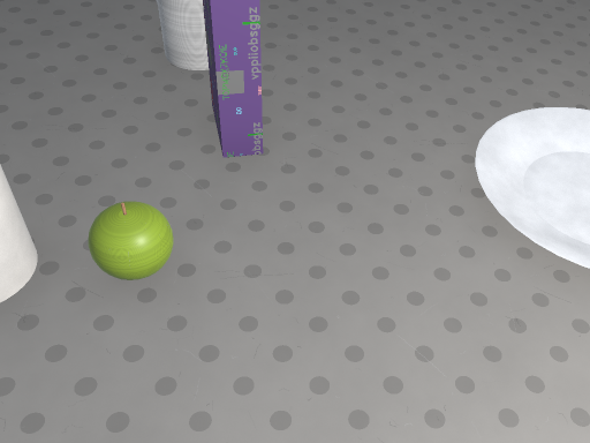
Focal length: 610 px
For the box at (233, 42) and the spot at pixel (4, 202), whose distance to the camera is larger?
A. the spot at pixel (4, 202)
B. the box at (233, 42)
B. the box at (233, 42)
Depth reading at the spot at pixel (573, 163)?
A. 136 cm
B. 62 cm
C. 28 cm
B. 62 cm
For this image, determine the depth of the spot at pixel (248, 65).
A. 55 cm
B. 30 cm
A. 55 cm
